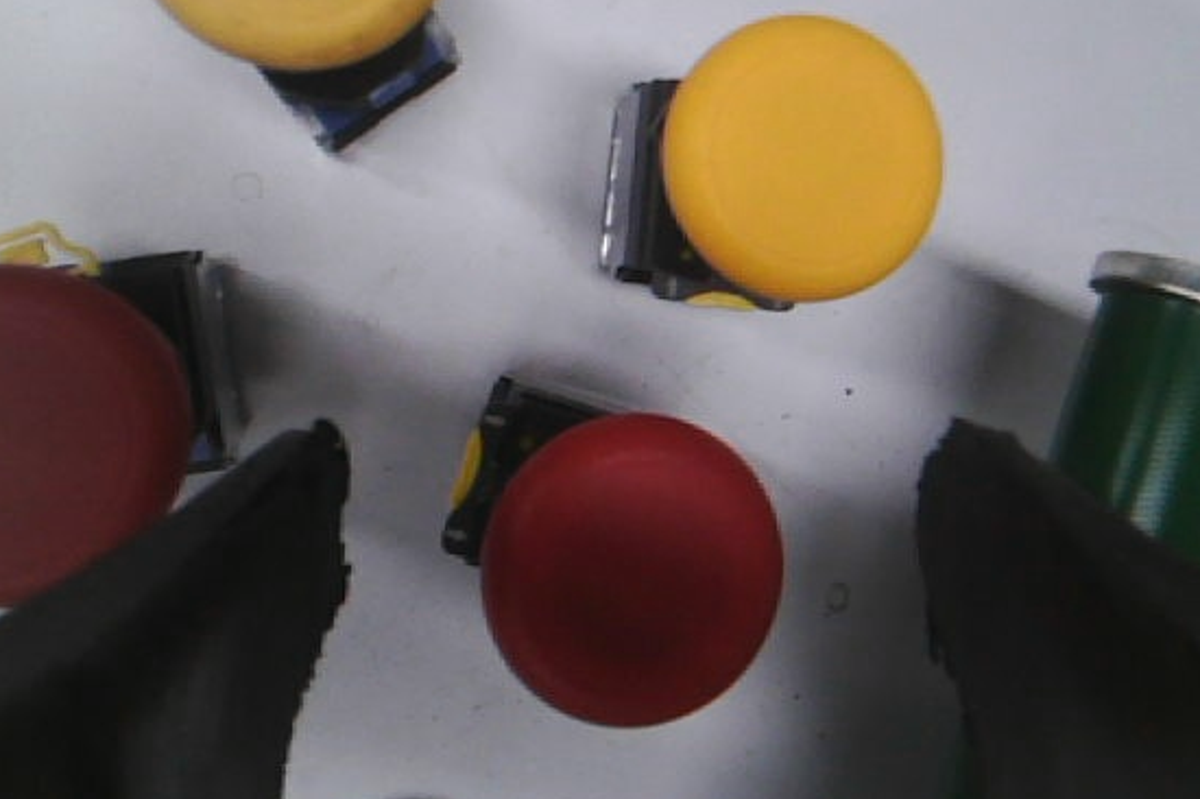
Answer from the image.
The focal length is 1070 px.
the red button near (633, 542) width: 3.8 centimeters
the red button near (633, 542) depth value: 13.4 centimeters
